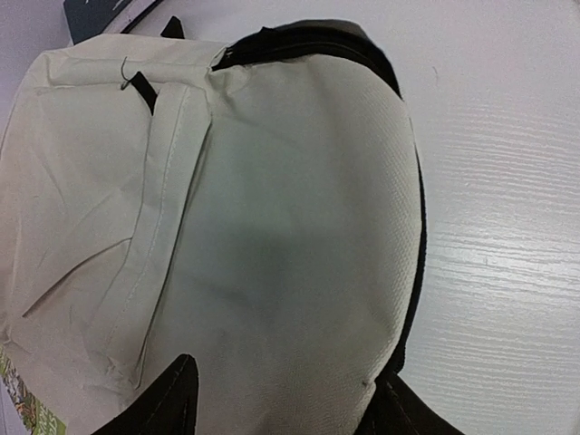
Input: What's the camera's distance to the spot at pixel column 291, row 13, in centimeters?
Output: 22.9 centimeters
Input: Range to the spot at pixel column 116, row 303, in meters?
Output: 0.192 meters
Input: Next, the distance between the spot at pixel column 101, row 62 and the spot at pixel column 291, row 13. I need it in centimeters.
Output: 17.0 centimeters
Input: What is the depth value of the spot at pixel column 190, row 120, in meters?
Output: 0.192 meters
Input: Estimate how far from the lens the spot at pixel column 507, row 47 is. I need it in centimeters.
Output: 16.1 centimeters
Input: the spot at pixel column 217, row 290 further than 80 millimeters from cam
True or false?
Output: True
